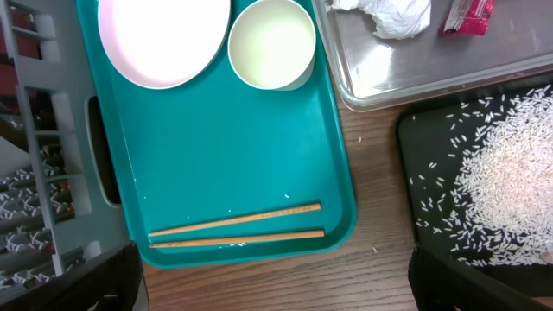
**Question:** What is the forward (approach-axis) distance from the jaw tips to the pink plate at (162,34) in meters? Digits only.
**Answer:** 0.313

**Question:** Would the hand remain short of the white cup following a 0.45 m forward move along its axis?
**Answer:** no

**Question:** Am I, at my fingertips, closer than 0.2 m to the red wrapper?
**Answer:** no

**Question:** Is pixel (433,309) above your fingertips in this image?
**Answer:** no

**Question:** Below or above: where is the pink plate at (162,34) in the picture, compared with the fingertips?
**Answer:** above

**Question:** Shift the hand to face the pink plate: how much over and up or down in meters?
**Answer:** left by 0.145, then up by 0.062

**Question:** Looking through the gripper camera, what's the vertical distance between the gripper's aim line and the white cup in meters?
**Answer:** up by 0.062

